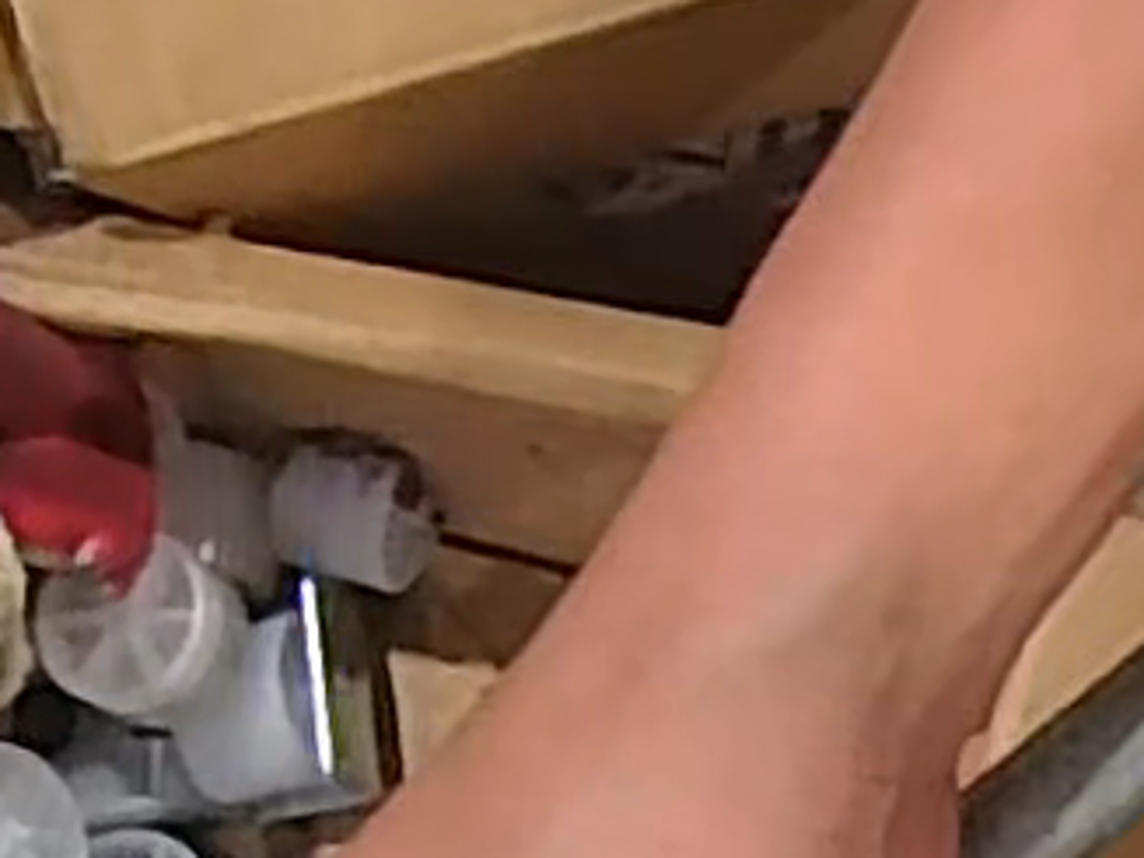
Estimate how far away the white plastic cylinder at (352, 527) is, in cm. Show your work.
Opposite edges: (266, 514), (439, 514)
True span ≈ 3.4 cm
Apparent span = 439 - 266 = 173 px
Focal length ≈ 2320 px
Distance = focal length * true span / apparent span = 2320 * 3.4 / 173 = 45.6 cm
